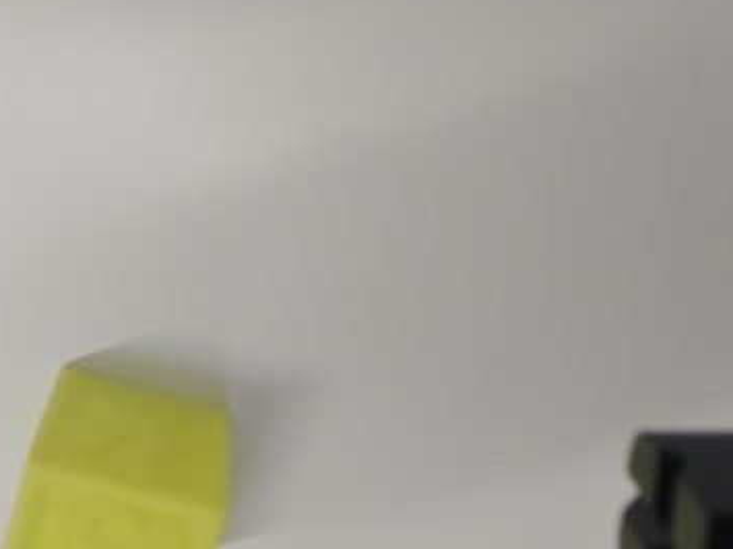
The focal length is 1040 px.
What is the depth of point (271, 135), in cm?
30.2
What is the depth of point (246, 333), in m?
0.32
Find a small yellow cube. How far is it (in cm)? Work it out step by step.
Pixel: (114, 533)
Edge pixels: (18, 494), (213, 548)
Size in pixels = √((213 - 18)² + (548 - 494)²) = 202 px
Real size ≈ 5.4 cm
Distance = focal length · real size / size in pixels = 1040 · 5.4 / 202 = 27.8 cm
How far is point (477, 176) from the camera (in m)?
0.30
